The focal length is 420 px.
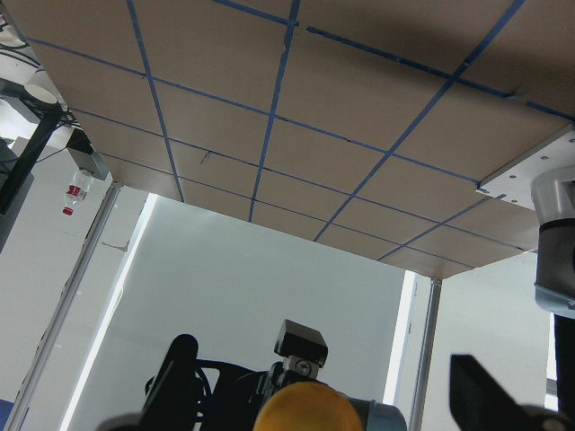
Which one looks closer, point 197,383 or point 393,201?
point 197,383

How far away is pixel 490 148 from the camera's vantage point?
71.3 centimetres

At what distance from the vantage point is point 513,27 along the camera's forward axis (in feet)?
1.586

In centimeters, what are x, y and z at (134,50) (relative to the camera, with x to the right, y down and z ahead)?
(-26.4, -28.5, 71.4)

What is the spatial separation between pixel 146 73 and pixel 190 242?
5.697 ft

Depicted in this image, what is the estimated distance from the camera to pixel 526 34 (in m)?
0.488

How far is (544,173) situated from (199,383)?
643mm

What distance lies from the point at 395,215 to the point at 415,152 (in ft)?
1.024

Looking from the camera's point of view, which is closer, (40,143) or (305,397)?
(305,397)

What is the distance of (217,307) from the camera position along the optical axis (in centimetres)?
234.3

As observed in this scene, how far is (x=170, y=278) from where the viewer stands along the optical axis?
237.5 cm

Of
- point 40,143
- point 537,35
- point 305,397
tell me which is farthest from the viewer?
point 40,143

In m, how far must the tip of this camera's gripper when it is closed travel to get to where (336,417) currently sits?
0.062

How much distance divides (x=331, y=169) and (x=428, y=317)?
75.9 centimetres

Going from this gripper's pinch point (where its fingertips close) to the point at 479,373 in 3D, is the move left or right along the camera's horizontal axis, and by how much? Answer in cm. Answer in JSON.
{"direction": "right", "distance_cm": 4.7}

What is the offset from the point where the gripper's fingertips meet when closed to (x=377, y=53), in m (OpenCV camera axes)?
(0.111, -0.285, 0.417)

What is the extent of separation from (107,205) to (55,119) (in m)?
0.318

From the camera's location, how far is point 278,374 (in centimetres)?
29.2

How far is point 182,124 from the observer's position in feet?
3.014

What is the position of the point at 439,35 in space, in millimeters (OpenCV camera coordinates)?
(189, -228, 522)

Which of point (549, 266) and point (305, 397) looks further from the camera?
point (549, 266)

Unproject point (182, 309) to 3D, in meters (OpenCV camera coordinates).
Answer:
(-0.592, 0.517, 2.335)

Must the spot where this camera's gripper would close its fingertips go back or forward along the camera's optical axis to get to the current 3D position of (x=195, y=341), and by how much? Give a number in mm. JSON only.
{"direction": "forward", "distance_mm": 166}

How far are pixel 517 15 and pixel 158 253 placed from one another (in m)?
2.228

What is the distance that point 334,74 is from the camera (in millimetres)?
641

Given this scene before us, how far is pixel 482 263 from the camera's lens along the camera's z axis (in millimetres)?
1222

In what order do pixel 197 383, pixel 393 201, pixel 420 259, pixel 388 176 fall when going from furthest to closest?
pixel 420 259 → pixel 393 201 → pixel 388 176 → pixel 197 383
